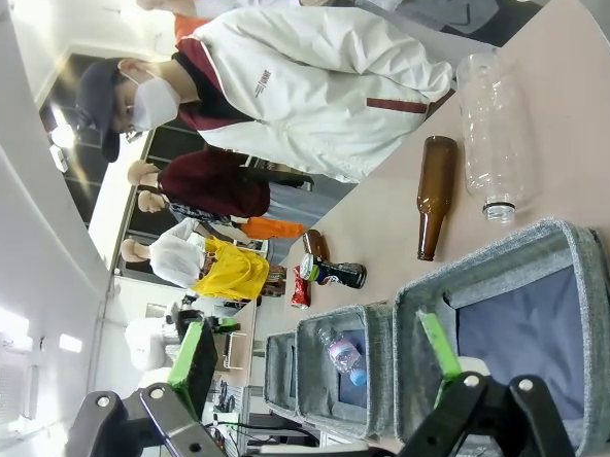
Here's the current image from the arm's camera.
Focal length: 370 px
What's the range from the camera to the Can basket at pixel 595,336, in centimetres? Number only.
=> 22.7
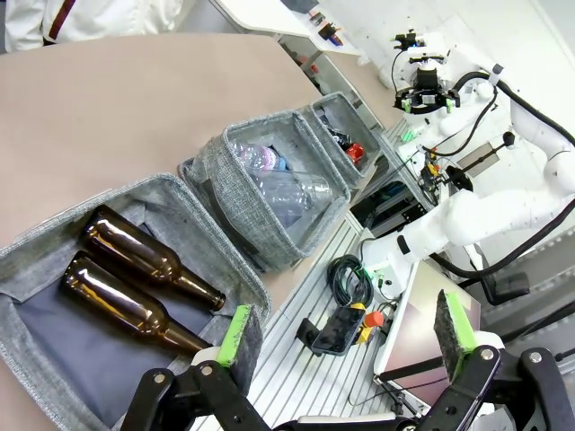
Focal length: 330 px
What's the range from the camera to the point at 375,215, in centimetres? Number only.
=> 242.9
